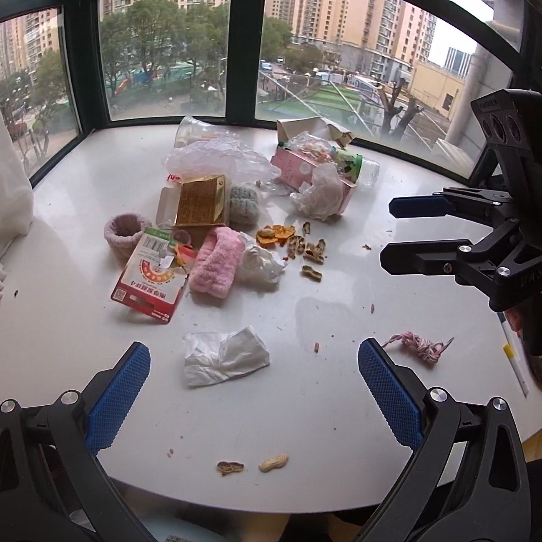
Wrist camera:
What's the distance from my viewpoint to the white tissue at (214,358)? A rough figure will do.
26 cm
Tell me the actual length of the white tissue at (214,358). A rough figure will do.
9 cm
